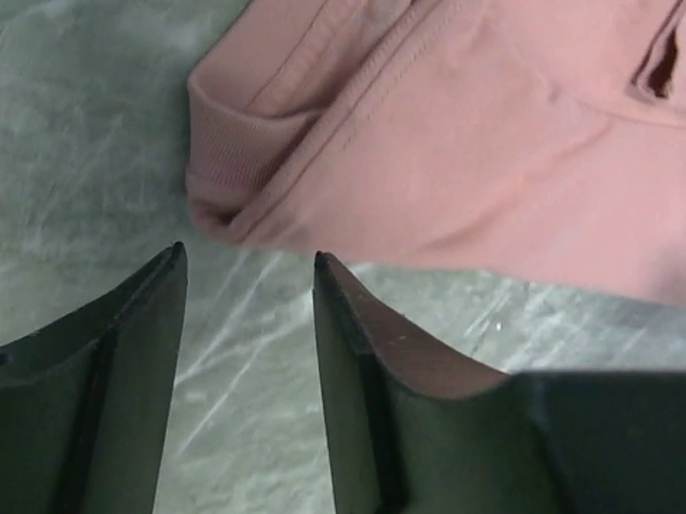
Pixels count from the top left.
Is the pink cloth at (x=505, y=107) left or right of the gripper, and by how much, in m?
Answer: right: 0.084 metres
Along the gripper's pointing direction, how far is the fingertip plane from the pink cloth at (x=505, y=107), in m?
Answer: roughly 0.061 metres
